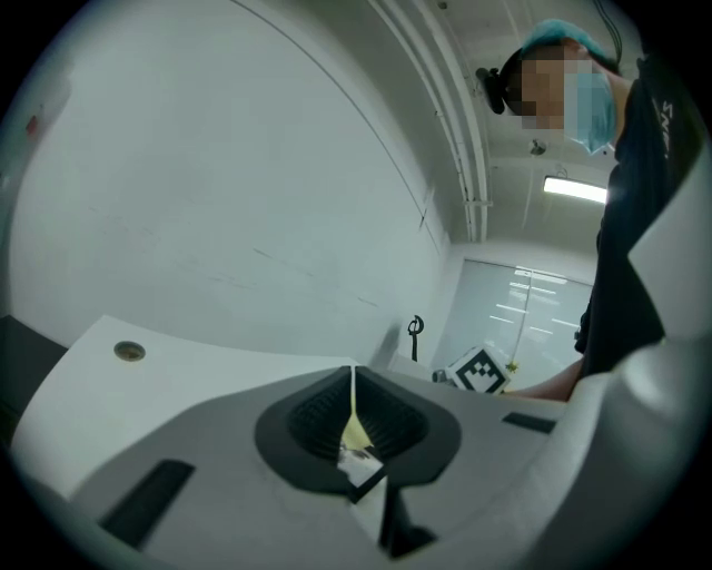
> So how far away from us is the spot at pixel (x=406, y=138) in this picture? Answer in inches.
It's about 46.4 inches away.
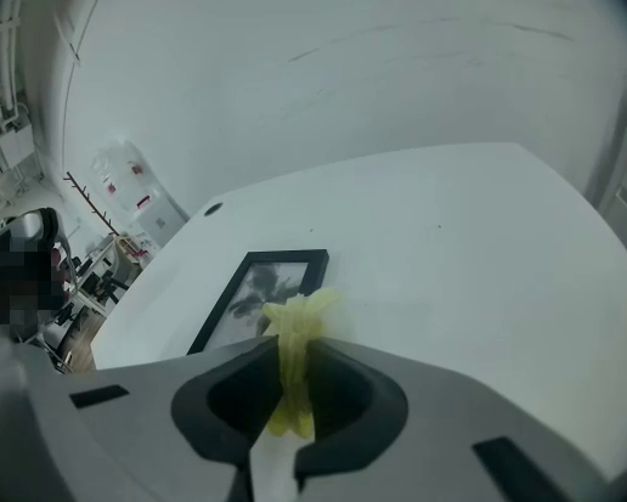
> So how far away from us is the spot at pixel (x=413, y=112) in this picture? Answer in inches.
It's about 17.7 inches away.
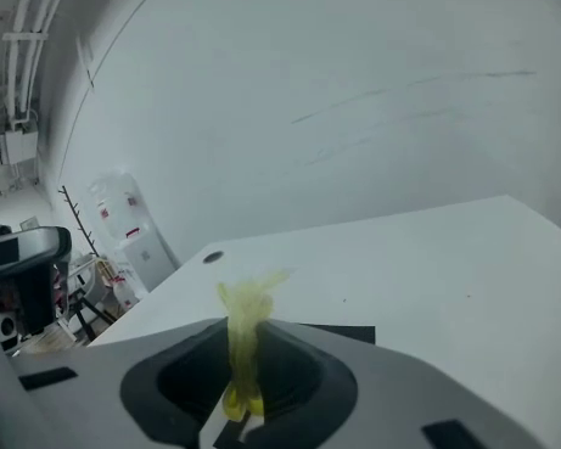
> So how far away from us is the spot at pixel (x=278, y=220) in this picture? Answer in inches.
It's about 31.2 inches away.
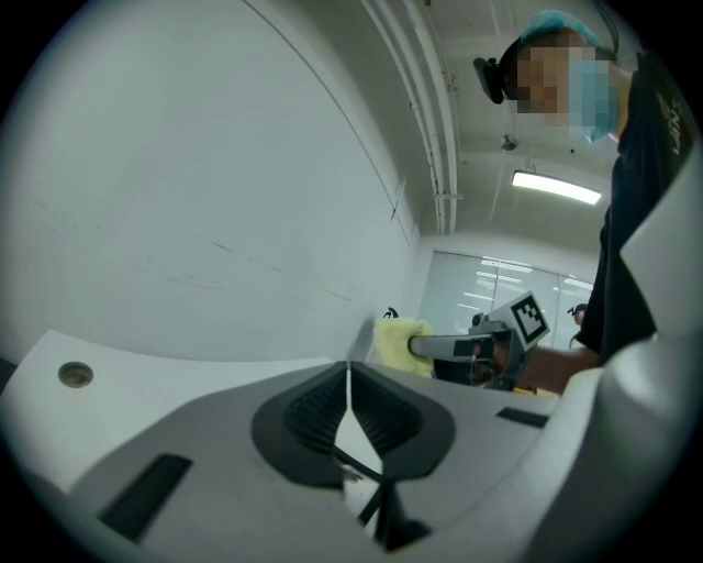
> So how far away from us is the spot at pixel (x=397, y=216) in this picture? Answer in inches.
It's about 66.8 inches away.
